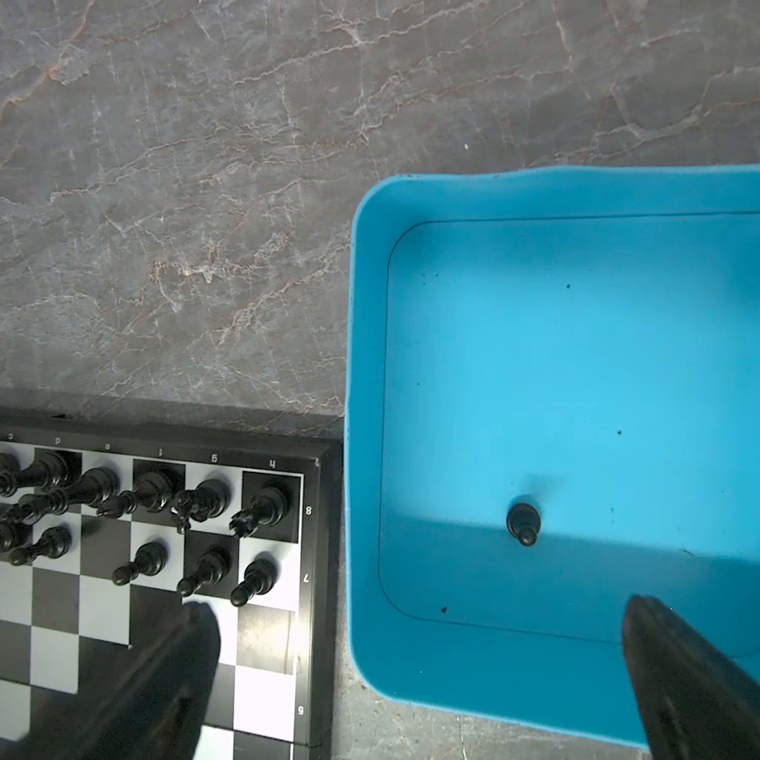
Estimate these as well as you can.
**Where would the board @ column 3, row 634 land, top or bottom, once the image is given a quarter-turn counterclockwise?**
bottom

**Suppose the black pawn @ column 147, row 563 is slid to the right in the camera's view while the gripper stays still. Relative to the gripper, is the black pawn moving toward it or away from it?**
toward it

